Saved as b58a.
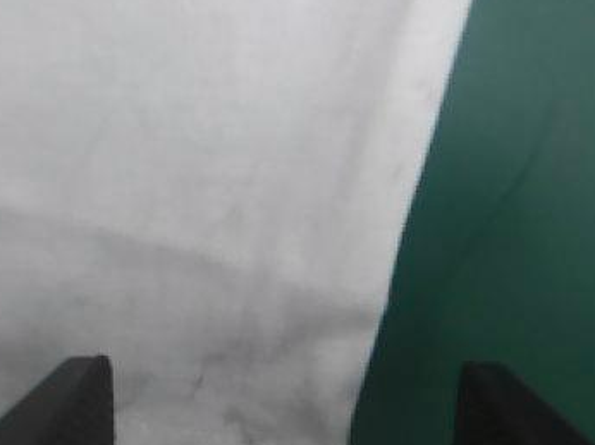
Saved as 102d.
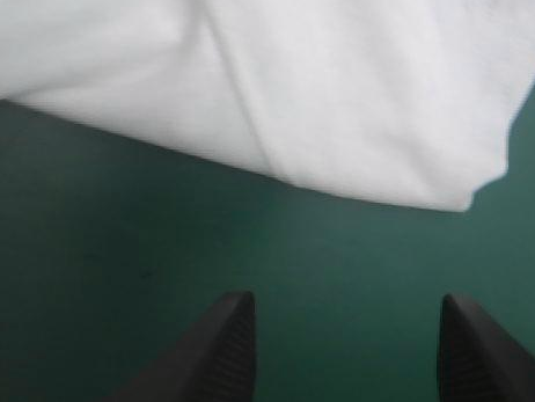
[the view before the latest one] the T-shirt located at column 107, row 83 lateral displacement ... Left 2.6 cm
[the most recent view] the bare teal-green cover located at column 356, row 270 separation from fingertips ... 10.3 cm
